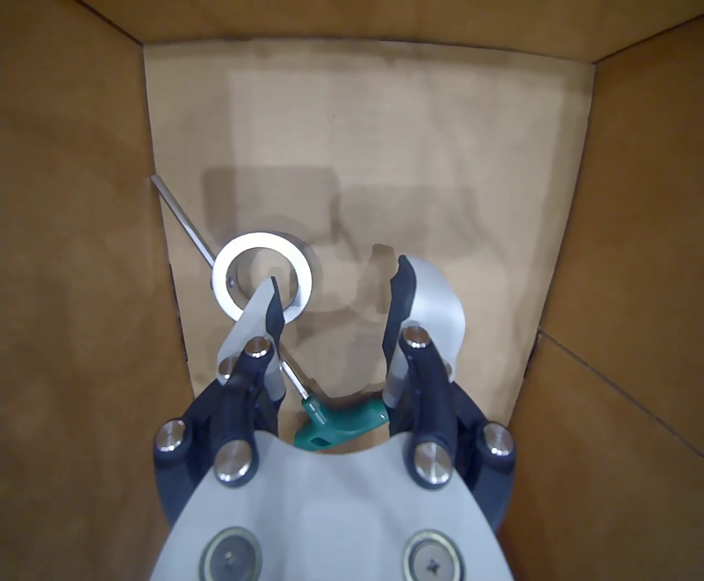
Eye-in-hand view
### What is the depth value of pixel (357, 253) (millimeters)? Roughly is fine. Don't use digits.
One hundred forty-three millimetres.

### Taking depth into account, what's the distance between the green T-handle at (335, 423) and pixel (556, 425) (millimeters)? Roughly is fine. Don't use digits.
One hundred twenty-seven millimetres.

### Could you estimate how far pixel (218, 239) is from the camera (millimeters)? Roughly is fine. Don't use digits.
One hundred thirty-nine millimetres.

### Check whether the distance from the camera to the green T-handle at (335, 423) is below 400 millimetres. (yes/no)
Yes.

